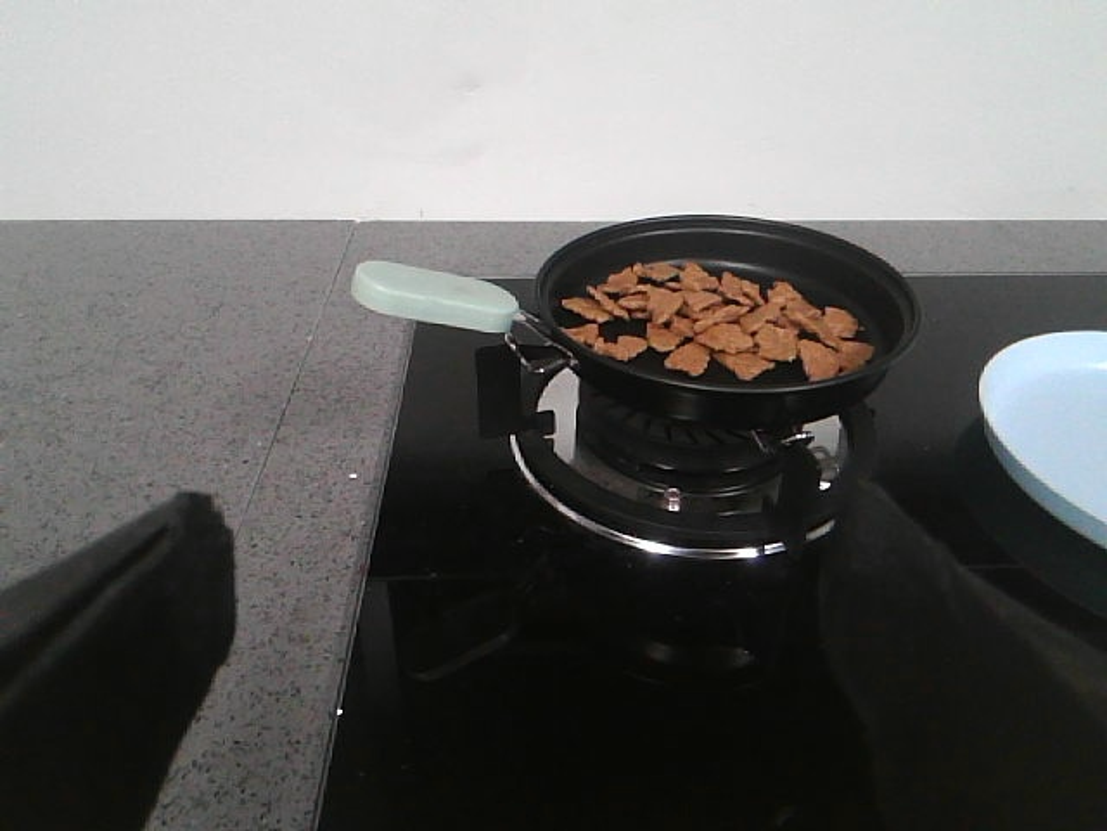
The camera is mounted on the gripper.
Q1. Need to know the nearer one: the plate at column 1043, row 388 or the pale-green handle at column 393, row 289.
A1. pale-green handle

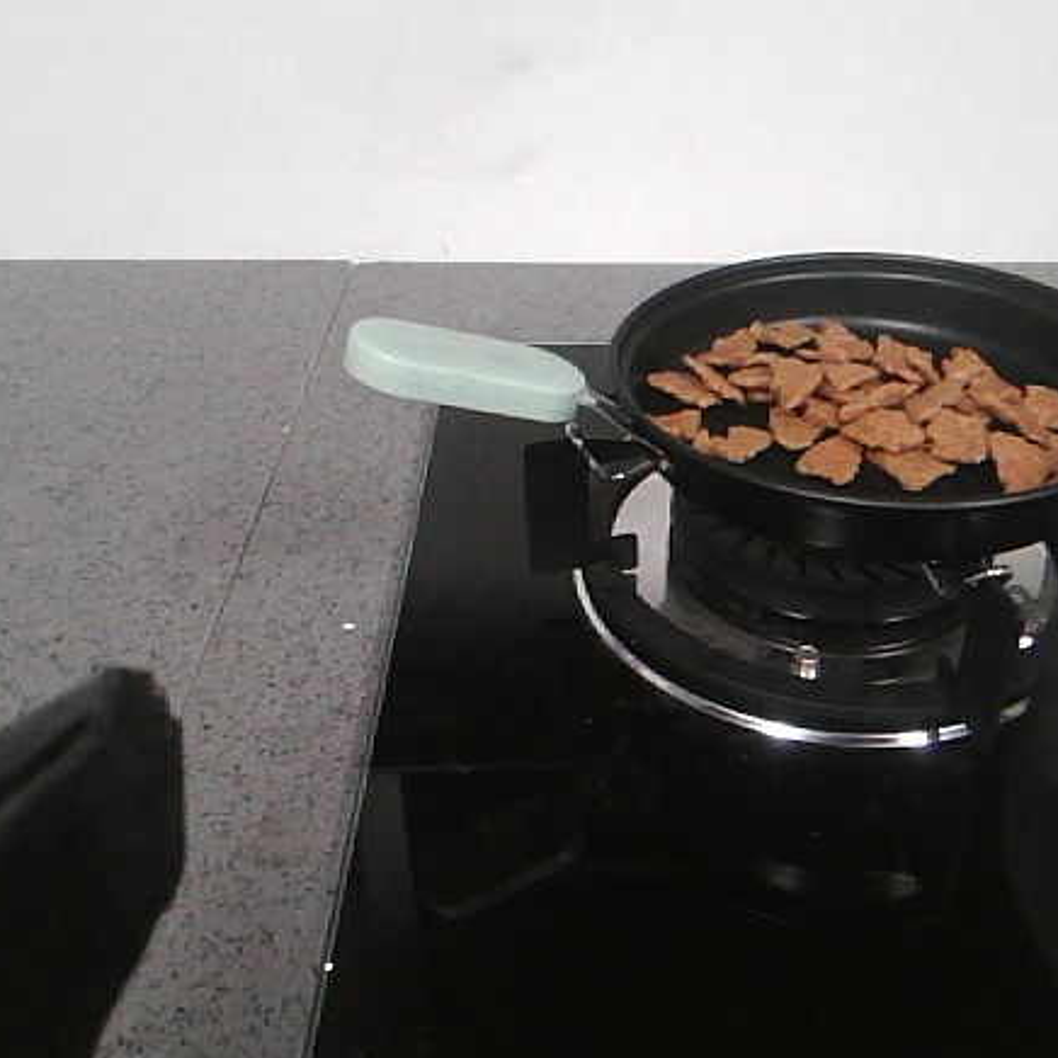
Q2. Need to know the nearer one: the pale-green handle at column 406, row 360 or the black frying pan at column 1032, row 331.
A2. pale-green handle

